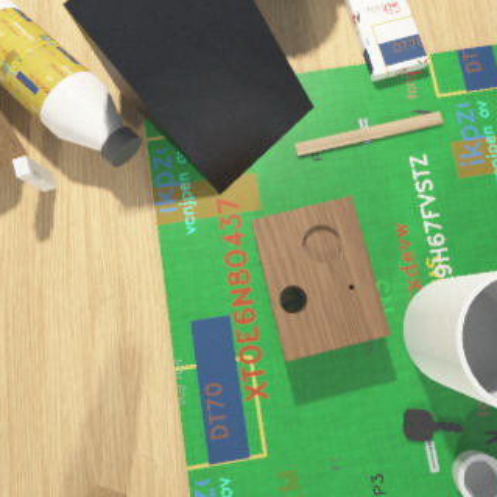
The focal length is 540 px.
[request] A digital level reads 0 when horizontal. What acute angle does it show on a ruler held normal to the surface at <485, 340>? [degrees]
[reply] 90 degrees
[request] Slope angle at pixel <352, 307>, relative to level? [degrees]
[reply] 0 degrees
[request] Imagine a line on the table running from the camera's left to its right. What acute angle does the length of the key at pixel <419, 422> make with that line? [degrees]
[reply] 5 degrees
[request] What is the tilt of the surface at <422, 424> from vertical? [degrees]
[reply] 90 degrees
